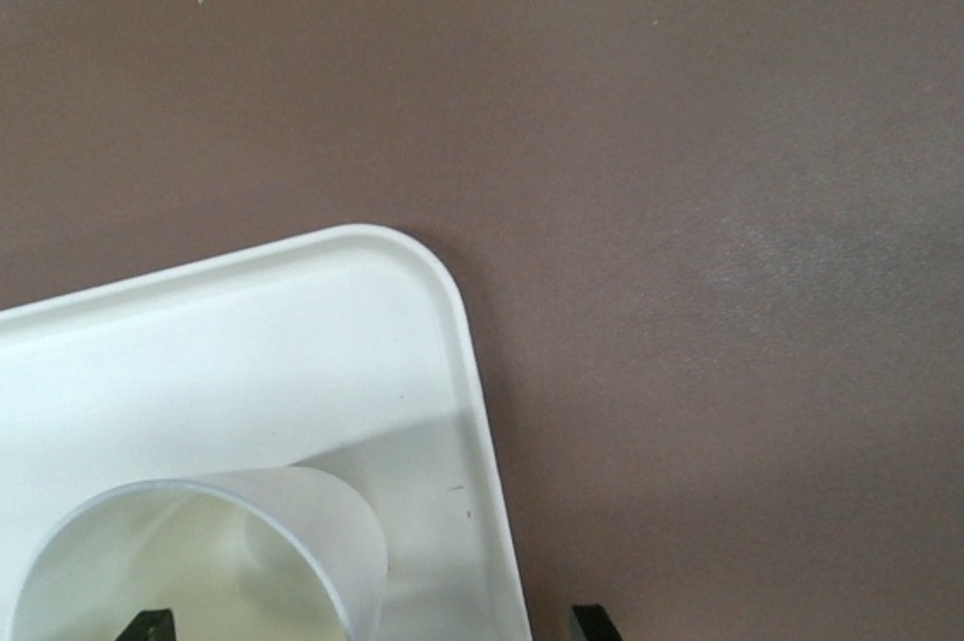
1. Please indicate whether the robot's gripper is to the left or right of the tray located at (318,350) in the image.
Right.
2. Is the cup located at (264,560) left of the robot's gripper in this frame?
Yes.
3. Down or up — which way should the gripper shift in the frame to approach the tray located at (318,350)?
Up.
4. Which way in the image, up or down, should the robot move the cup located at (264,560) to put it at the tray located at (318,350)?
Up.
